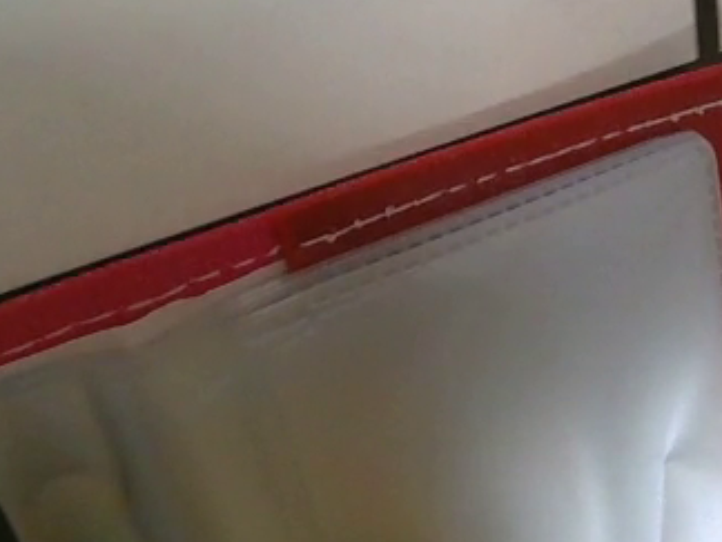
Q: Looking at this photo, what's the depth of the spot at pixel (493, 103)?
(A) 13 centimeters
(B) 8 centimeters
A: B
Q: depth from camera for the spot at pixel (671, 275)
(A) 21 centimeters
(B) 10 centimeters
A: B
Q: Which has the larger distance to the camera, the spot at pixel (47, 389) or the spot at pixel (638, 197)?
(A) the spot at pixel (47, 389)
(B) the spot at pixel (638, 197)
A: B
